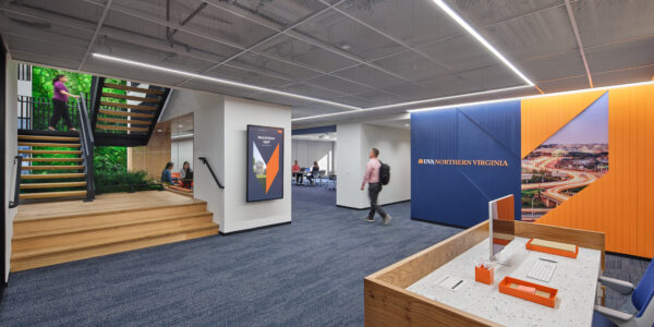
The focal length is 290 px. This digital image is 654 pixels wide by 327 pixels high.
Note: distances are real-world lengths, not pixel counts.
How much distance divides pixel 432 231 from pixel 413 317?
4888 mm

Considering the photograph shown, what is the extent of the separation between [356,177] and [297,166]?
278 inches

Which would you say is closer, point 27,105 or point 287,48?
point 287,48

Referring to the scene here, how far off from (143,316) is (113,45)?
2731 millimetres

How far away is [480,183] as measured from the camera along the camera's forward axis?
5957mm

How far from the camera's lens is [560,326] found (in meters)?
1.33

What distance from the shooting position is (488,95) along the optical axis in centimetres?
516

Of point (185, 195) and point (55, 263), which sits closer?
point (55, 263)

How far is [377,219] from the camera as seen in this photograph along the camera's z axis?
7000 millimetres

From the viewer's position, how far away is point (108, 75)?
418 centimetres

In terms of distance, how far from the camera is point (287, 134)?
6.47 meters

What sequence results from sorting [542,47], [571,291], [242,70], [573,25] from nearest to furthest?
[571,291] → [573,25] → [542,47] → [242,70]

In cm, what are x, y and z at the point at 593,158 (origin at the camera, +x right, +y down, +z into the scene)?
(430, -8, 473)

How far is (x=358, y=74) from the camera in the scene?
13.2ft

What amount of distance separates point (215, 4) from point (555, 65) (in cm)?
385

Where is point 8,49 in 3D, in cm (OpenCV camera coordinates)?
(-339, -121, 312)

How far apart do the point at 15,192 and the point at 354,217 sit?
589 cm

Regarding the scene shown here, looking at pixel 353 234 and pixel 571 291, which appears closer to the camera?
pixel 571 291

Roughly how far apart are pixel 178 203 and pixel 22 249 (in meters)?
2.27

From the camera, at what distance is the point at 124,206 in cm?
538

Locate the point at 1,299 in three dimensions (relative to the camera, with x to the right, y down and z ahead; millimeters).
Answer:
(-3337, 1392, 3010)

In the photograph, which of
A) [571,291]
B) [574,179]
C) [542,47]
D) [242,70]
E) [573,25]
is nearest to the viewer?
[571,291]

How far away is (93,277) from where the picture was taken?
11.8ft
